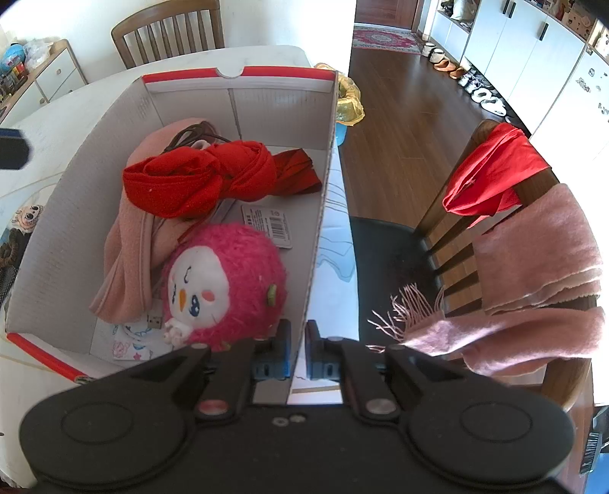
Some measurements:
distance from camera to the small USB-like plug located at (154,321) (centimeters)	22.5
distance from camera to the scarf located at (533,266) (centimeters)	30.5
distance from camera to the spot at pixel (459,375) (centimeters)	6.6
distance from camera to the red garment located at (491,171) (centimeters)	35.9
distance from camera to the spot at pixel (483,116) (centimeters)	152.1
